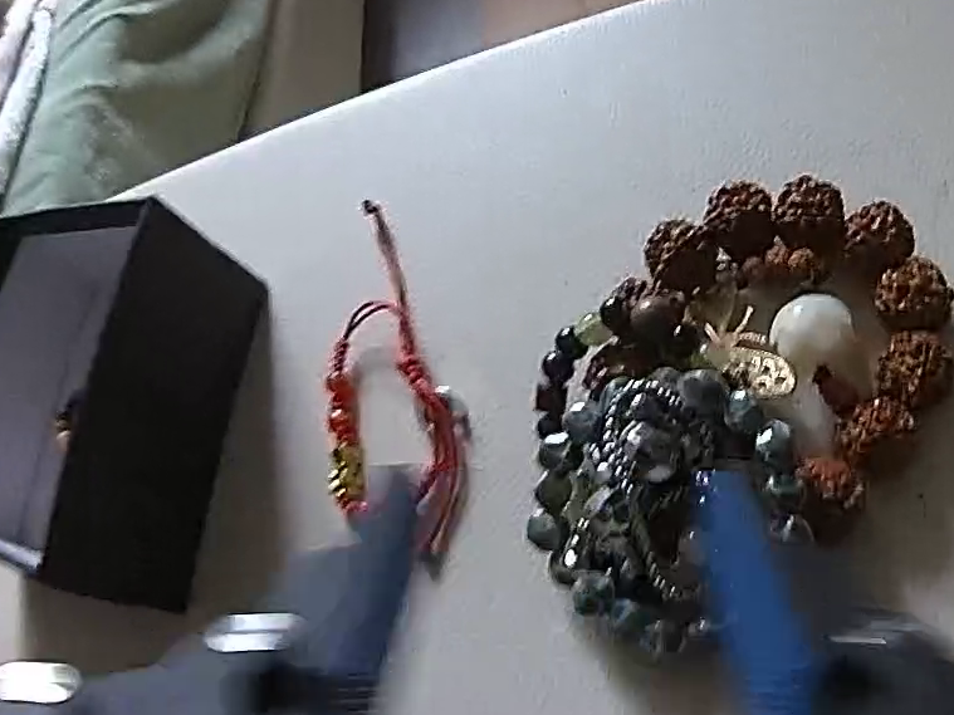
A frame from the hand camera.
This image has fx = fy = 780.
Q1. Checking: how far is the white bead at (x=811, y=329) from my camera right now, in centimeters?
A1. ~16.3 cm

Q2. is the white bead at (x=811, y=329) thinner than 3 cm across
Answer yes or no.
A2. yes

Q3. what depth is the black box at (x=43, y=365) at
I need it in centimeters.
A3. ~25.7 cm

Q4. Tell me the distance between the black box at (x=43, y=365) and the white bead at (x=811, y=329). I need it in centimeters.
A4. ~27.7 cm

